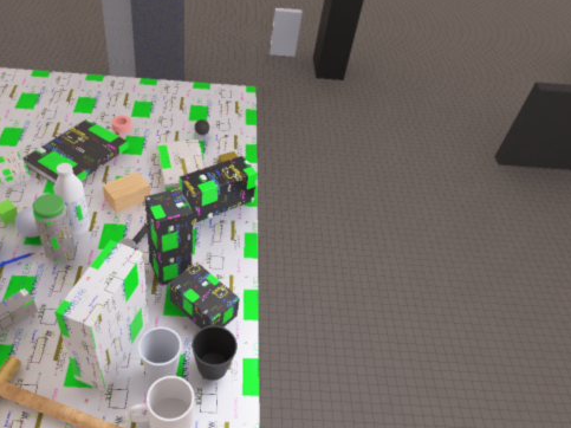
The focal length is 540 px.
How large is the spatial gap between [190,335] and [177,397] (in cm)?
13.5

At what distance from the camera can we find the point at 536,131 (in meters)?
2.670

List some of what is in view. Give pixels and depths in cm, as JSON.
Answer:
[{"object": "jar", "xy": [53, 227], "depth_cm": 104.2}, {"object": "cup", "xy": [160, 351], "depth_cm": 97.6}]

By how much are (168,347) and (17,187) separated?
1.984ft

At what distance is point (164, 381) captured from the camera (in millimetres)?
903

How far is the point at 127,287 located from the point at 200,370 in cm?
21.7

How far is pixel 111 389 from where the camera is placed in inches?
37.43

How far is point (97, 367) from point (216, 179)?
51.1cm

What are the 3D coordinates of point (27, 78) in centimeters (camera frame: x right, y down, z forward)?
(-76.9, -40.4, 155.8)

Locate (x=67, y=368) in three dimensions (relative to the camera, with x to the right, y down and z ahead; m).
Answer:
(-0.403, 0.285, 0.965)

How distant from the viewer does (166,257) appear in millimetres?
1061

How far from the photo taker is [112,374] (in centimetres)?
95.3

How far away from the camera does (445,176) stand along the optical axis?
8.845 ft

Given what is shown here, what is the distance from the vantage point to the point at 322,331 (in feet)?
6.513

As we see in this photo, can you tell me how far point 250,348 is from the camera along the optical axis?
3.453 ft
